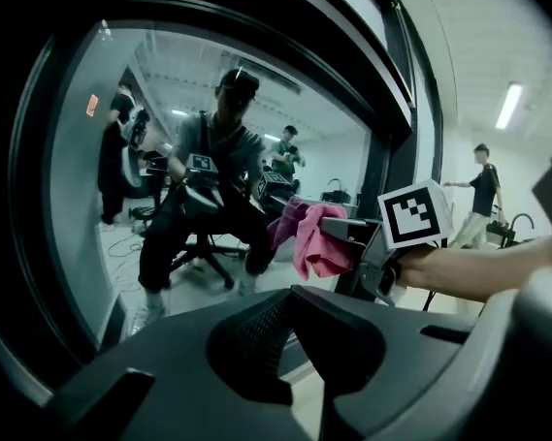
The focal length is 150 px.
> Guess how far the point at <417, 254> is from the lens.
The depth is 4.6 in.
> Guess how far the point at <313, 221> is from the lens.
The depth is 9.0 in.
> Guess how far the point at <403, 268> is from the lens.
The depth is 5.3 in.
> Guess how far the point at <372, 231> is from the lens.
The depth is 6.1 in.
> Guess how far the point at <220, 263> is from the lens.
The depth is 40.4 in.
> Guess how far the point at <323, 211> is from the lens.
The depth is 9.3 in.
